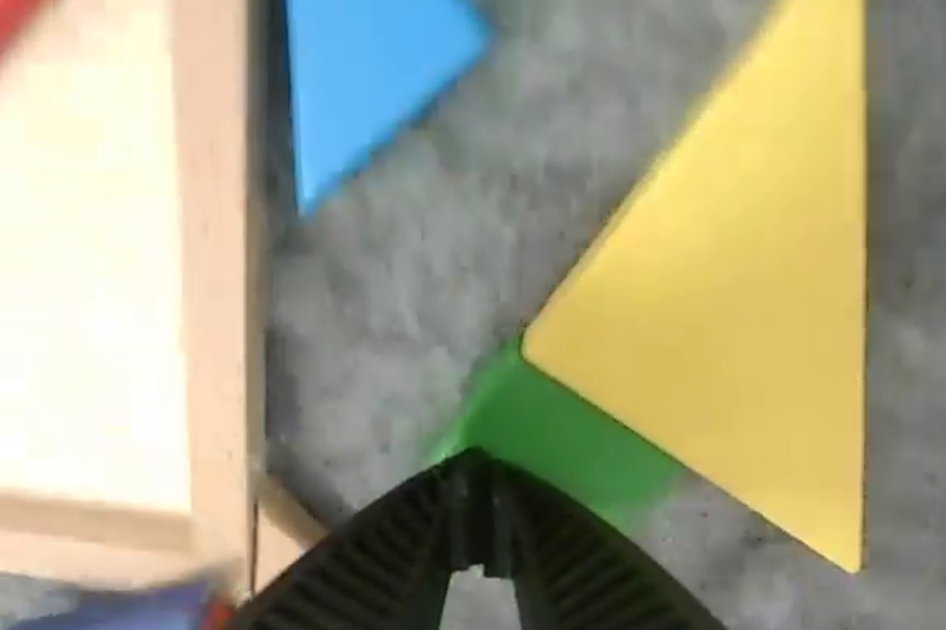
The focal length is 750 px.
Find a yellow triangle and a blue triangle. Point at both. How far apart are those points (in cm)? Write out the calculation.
Yellow triangle: pixel (749, 323), depth: about 10.7 cm
Blue triangle: pixel (364, 43), depth: about 9.0 cm
Difference in the image plane: about 6.1 cm
Depth difference = 10.7 - 9.0 = 1.7 cm
Straight-line distance = sqrt(difference in the image plane^2 + depth difference^2) = sqrt(6.1^2 + 1.7^2) = 6.3 cm
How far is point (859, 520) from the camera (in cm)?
12.1
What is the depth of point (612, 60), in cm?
9.9
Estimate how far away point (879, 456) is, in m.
0.123
